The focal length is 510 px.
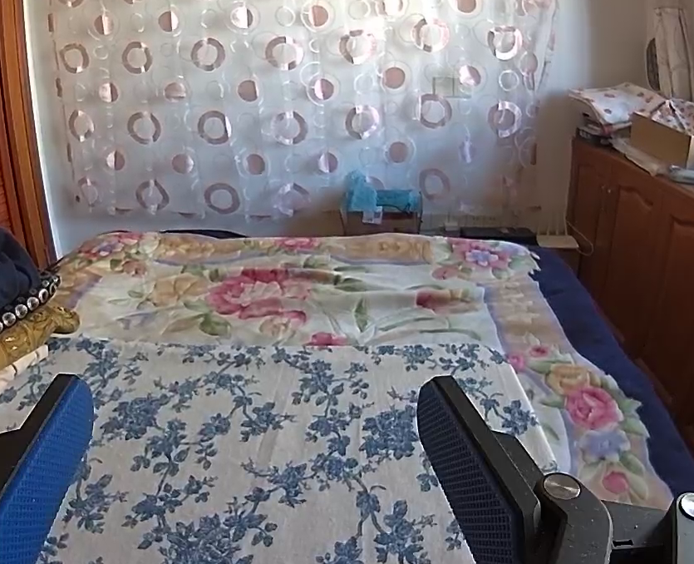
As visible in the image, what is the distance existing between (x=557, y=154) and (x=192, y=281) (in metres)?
1.634

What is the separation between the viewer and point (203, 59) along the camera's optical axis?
191.3 cm

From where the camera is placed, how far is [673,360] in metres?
1.365

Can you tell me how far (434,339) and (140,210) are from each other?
5.361ft

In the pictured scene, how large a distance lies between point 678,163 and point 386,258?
3.427 feet

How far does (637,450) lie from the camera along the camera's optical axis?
0.719 meters

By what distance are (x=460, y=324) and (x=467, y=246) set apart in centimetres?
46.3

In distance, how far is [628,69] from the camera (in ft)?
6.289

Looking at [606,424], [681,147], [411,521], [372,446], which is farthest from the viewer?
[681,147]

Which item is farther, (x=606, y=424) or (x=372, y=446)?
(x=606, y=424)

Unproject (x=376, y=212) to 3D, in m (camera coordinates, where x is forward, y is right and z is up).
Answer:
(2.036, 0.118, 0.273)

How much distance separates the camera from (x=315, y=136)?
2.074 m

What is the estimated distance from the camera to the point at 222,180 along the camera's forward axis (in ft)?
6.999

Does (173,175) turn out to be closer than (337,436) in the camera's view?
No

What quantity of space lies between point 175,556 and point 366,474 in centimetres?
16.1

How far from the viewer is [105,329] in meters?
1.055

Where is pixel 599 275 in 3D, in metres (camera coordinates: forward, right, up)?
(1.897, 1.024, 0.009)

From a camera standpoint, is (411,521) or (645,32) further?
(645,32)

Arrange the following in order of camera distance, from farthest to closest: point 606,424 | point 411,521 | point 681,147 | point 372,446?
point 681,147 > point 606,424 > point 372,446 > point 411,521

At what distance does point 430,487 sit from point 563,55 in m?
2.071

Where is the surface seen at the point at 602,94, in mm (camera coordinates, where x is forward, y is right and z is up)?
(1827, 1076, 729)

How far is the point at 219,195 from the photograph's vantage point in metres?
2.160

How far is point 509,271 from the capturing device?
1.382 meters
